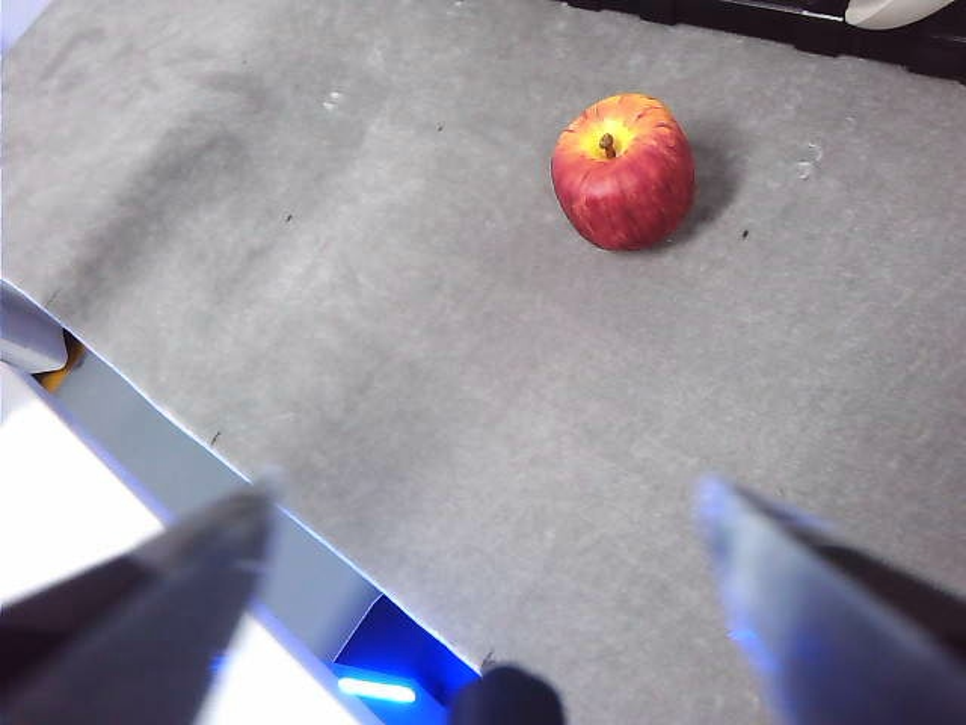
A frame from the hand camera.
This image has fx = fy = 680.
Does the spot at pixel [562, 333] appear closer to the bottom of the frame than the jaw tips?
no
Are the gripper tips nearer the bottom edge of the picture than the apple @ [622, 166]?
yes
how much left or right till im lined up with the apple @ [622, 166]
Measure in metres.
right 0.060 metres
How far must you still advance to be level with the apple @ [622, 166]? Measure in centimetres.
21.5 centimetres
